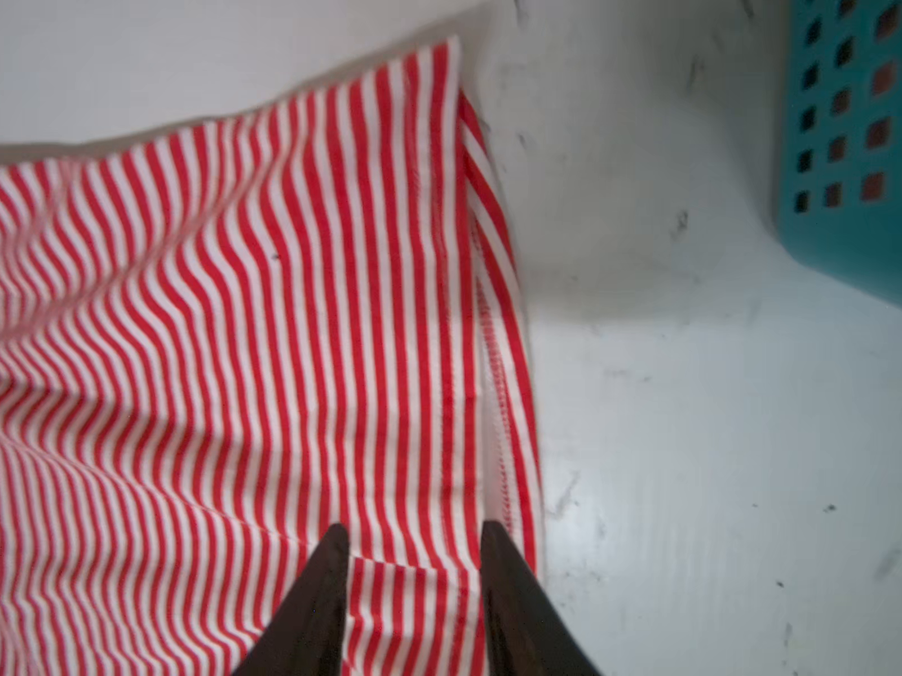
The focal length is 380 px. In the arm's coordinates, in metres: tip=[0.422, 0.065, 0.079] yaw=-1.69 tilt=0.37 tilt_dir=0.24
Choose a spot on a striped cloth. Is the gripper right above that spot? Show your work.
Striped cloth: at (192, 346)
Going straight down, the gripper lands at: (430, 437)
Error right in the picture ≈ -0.107 m
Error up in the picture ≈ 0.035 m
Picture right, in the arm's axes = (cos(yaw), sin(yaw)) = (cos(-1.69), sin(-1.69)) = (-0.119, -0.993)
Picture up, in the arm's axes = (-sin(yaw), cos(yaw)) = (0.993, -0.119)
Move = error right * picture right + error up * picture up = -0.107 * (-0.119, -0.993) + 0.035 * (0.993, -0.119) = (0.047, 0.102) m
Target = tip + move = (0.422, 0.065) + (0.047, 0.102) = (0.469, 0.167) m
Length of the move = sqrt(0.047^2 + 0.102^2) = 0.112 m
Lined up (within 0.02 m)? 0.112 >= 0.02, so no
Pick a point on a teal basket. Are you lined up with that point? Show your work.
Teal basket: at (861, 163)
Going straight down, the gripper lands at: (430, 437)
Error right in the picture ≈ 0.103 m
Error up in the picture ≈ 0.087 m
Picture right, in the arm's axes = (cos(yaw), sin(yaw)) = (cos(-1.69), sin(-1.69)) = (-0.119, -0.993)
Picture up, in the arm's axes = (-sin(yaw), cos(yaw)) = (0.993, -0.119)
Move = error right * picture right + error up * picture up = 0.103 * (-0.119, -0.993) + 0.087 * (0.993, -0.119) = (0.074, -0.113) m
Target = tip + move = (0.422, 0.065) + (0.074, -0.113) = (0.496, -0.048) m
Length of the move = sqrt(0.074^2 + (-0.113)^2) = 0.135 m
Lined up (within 0.02 m)? 0.135 >= 0.02, so no
